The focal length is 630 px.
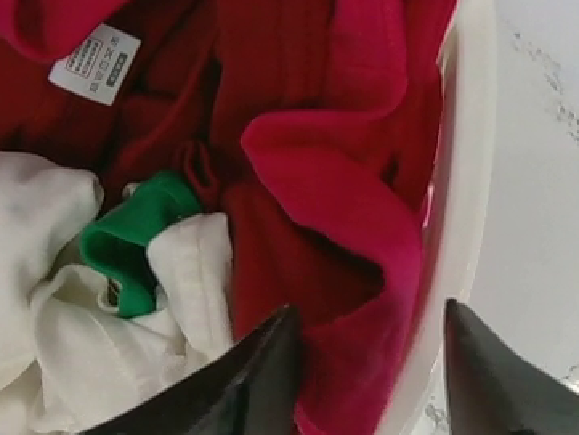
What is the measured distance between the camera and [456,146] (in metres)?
0.17

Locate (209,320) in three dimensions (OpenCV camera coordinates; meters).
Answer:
(-0.022, 0.029, 0.183)

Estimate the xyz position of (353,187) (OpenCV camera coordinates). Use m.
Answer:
(0.019, -0.009, 0.183)

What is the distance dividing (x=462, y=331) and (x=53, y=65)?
0.534 feet

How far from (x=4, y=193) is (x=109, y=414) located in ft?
0.26

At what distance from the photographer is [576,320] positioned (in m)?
0.32

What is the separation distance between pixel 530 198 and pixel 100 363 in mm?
228

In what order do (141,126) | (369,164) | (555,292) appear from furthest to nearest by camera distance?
(555,292) > (141,126) > (369,164)

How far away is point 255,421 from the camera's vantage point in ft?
0.30

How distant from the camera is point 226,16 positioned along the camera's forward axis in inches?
6.57

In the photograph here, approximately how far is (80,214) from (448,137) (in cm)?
12.0

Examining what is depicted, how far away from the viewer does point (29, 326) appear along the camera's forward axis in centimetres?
21.8

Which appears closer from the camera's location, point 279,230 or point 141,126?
point 279,230

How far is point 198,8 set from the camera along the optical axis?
218 mm

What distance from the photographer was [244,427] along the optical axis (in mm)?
85

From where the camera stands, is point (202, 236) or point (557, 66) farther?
point (557, 66)

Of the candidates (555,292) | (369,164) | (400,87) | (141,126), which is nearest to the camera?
(400,87)

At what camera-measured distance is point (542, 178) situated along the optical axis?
1.061 feet

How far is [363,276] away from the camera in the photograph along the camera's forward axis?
0.17m

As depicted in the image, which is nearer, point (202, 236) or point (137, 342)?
point (202, 236)

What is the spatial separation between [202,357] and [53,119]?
10.0 cm

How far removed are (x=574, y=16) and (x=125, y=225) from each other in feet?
0.86

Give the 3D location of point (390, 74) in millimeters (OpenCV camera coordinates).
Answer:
(27, -39, 169)
